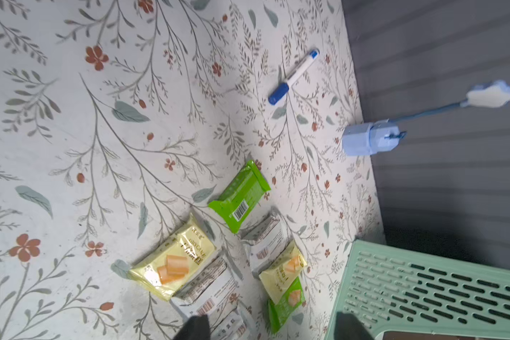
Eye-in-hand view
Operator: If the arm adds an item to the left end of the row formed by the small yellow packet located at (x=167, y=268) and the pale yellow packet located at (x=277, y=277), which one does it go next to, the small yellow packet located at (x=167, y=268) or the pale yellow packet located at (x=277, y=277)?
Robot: The small yellow packet
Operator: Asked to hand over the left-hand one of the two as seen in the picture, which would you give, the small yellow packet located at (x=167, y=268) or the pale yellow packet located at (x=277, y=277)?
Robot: The small yellow packet
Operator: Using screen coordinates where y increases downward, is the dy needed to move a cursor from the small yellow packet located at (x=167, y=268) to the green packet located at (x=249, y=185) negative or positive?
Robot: Negative
